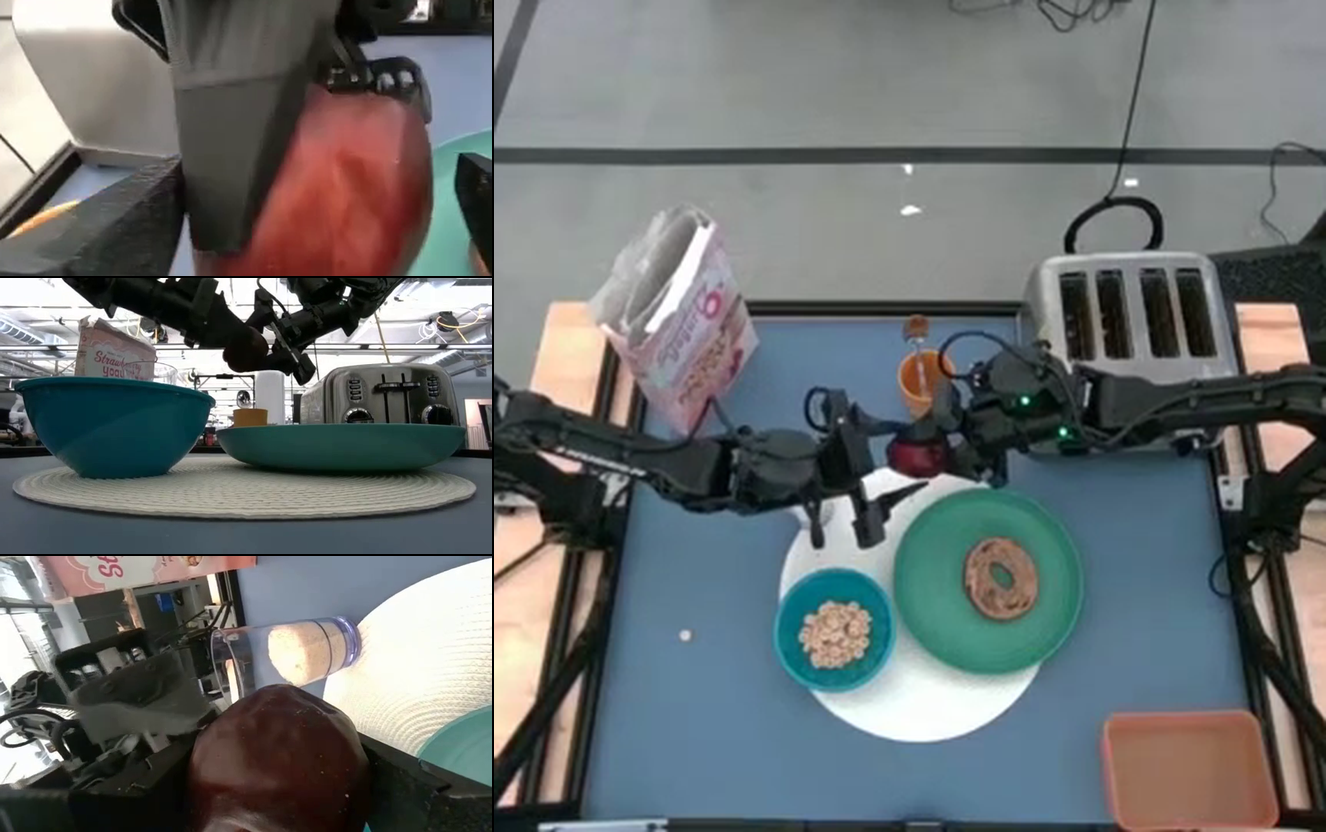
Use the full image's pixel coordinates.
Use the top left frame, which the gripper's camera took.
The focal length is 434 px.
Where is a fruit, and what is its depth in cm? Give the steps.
Location: (321, 208)
Edges: (269, 193), (401, 270)
Size in pixels = √((401 - 269)² + (270 - 193)²) = 153 px
Actual size ≈ 3.3 cm
Distance = focal length × actual size / size in pixels = 434 × 3.3 / 153 = 9.4 cm
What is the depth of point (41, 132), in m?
2.018
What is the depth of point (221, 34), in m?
0.110
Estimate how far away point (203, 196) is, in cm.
9.8
